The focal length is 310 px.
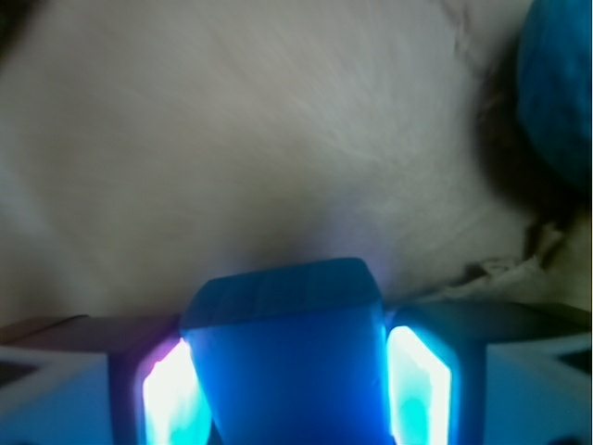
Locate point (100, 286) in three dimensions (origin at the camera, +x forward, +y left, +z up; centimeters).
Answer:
(7.5, 4.5, -1.5)

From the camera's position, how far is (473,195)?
61 millimetres

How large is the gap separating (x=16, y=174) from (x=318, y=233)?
75mm

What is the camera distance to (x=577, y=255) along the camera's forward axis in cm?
6.1

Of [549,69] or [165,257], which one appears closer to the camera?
[549,69]

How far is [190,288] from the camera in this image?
0.237 ft

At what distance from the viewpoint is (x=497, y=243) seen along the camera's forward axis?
63 mm

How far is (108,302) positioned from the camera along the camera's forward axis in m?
0.07

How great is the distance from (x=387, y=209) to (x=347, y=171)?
12 millimetres

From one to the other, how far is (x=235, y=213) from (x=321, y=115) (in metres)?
0.03

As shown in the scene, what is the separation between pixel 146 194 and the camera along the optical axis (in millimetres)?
68

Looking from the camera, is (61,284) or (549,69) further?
(61,284)

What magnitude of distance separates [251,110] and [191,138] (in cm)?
1.4

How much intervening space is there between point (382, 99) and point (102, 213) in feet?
0.22

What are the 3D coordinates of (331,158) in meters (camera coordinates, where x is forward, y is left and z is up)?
(0.062, -0.010, 0.014)

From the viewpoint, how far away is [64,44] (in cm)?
6.1

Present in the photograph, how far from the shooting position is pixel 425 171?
6.1 cm

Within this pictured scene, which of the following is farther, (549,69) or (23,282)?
(23,282)

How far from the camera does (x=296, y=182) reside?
0.210 feet

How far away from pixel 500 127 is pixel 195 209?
0.07 m

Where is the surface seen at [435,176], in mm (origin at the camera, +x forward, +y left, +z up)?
(61, -31, 10)
